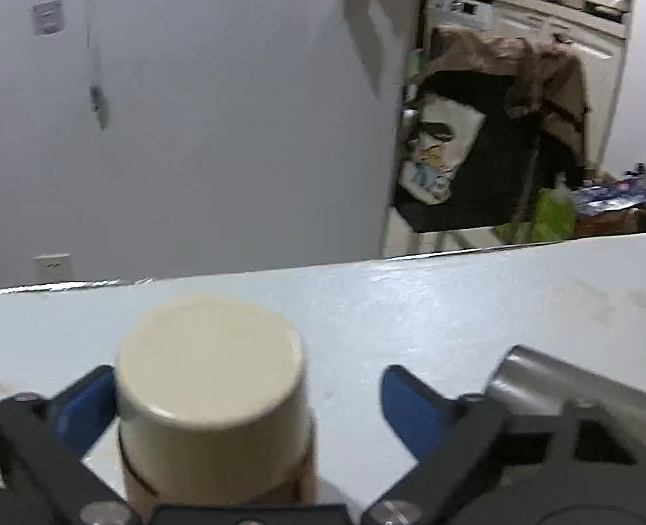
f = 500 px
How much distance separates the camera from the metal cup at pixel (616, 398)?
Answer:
17.9 cm
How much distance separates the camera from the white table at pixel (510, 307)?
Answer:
32.4 cm
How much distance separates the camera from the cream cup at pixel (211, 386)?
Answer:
12.2 cm
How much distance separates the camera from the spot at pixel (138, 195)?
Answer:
91.4 cm
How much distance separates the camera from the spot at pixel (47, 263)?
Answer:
93.1 cm
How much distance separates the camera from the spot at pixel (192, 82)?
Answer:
82.2 cm
